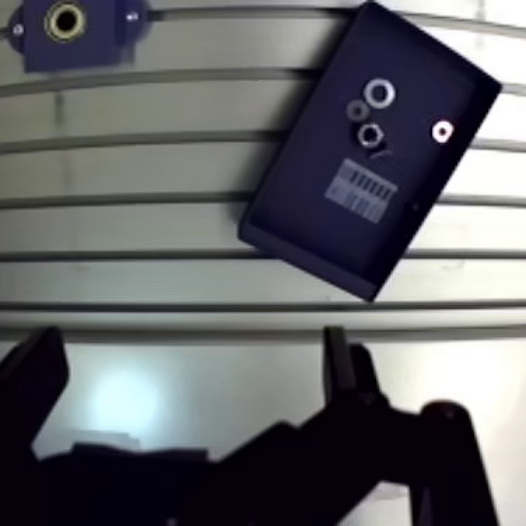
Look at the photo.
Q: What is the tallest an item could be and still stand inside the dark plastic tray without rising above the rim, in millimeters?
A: 22 mm
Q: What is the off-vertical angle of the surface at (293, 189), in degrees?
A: 87°
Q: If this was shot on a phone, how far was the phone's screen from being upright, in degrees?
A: 71°
